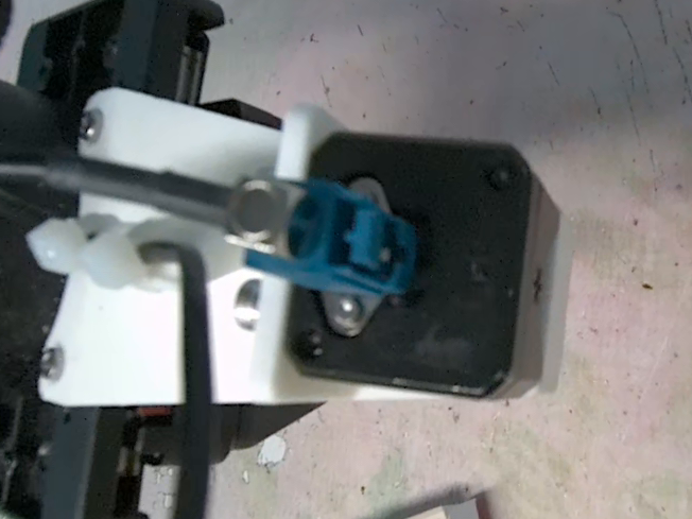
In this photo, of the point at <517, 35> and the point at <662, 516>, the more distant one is the point at <517, 35>.
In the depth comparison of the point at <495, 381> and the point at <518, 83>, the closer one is the point at <495, 381>.
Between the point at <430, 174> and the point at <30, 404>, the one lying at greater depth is the point at <30, 404>.
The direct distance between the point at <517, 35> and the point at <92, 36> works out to fourteen centimetres.
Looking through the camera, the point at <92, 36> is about seventeen centimetres away.
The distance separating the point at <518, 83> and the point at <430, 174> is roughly sixteen centimetres.
